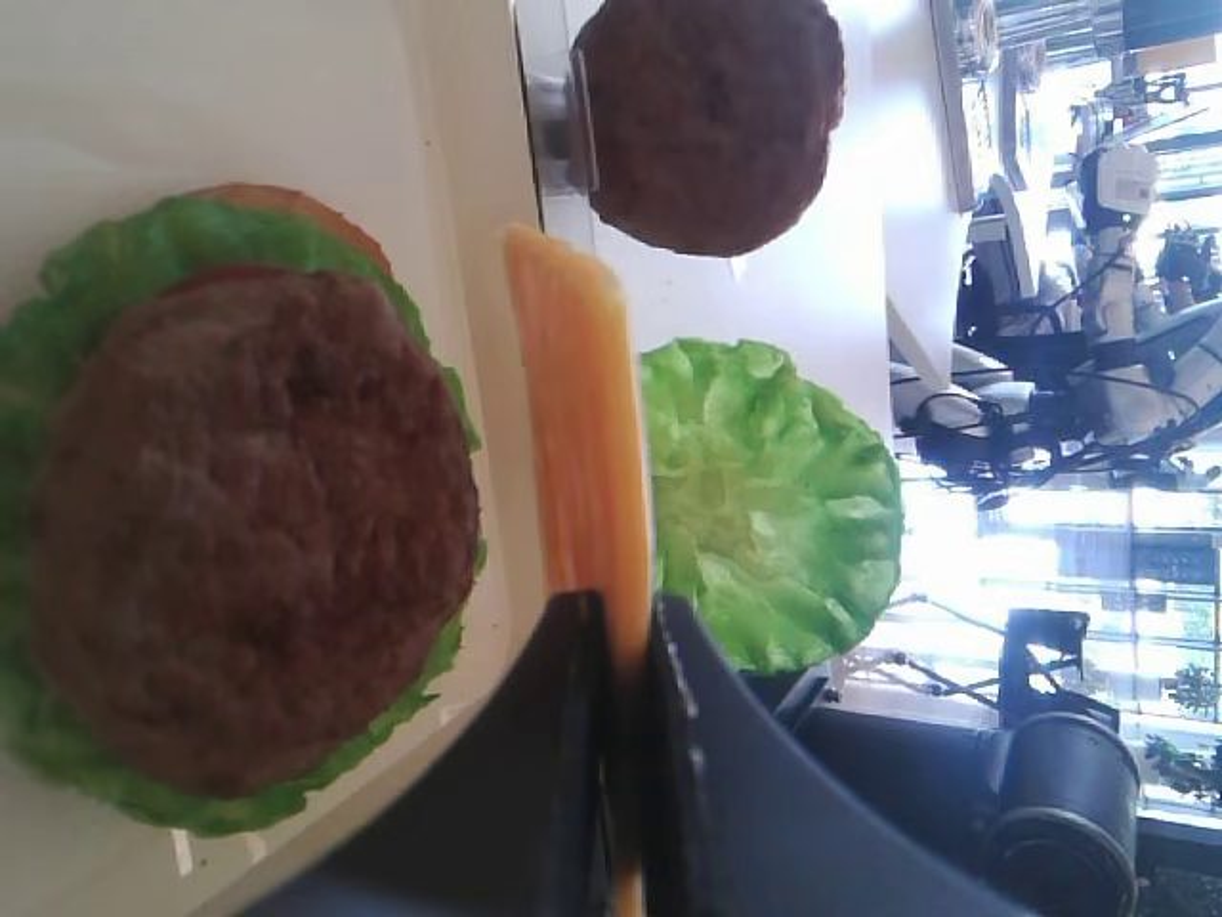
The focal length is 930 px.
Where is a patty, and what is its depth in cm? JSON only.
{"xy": [249, 535], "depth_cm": 15.6}
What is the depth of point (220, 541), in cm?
15.2
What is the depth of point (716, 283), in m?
0.429
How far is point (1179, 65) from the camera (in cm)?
107.5
